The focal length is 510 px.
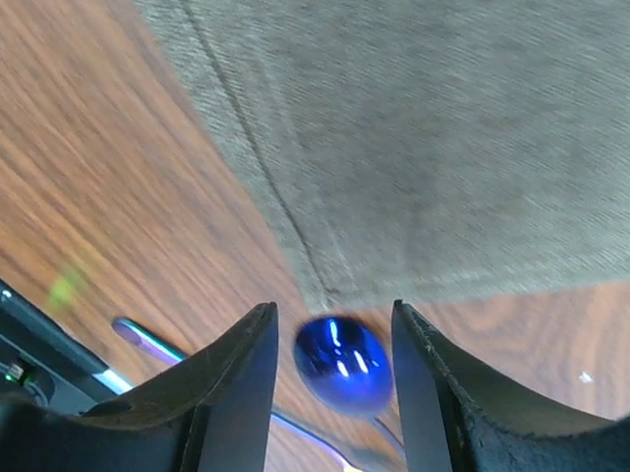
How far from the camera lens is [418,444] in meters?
0.100

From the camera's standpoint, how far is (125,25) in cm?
12.1

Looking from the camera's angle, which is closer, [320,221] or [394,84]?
[394,84]

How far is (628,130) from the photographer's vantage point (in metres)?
0.124

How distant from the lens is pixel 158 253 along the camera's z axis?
17.9cm

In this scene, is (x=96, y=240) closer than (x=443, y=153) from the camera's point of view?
No

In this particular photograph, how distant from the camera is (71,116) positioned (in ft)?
0.463

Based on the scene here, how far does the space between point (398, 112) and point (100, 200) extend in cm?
9.8

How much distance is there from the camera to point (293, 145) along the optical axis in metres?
0.140

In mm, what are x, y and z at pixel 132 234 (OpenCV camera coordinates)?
(-62, -1, 173)

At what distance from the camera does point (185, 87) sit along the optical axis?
13.1cm

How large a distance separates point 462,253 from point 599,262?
0.145 feet

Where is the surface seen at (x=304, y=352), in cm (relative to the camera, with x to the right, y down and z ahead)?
(-0.4, 4.7, 20.3)

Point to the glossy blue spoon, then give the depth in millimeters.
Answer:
(345, 362), 197 millimeters

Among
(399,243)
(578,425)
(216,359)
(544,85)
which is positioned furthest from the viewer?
(399,243)

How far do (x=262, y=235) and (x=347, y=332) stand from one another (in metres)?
0.056

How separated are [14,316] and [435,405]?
196 millimetres

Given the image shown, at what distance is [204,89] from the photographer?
0.131 metres
